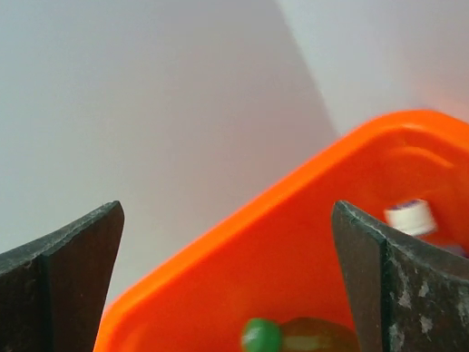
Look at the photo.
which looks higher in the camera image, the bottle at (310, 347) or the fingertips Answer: The fingertips
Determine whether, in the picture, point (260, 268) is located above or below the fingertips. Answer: Below
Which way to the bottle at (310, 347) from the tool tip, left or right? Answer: Right
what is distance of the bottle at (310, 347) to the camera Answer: ~12 inches
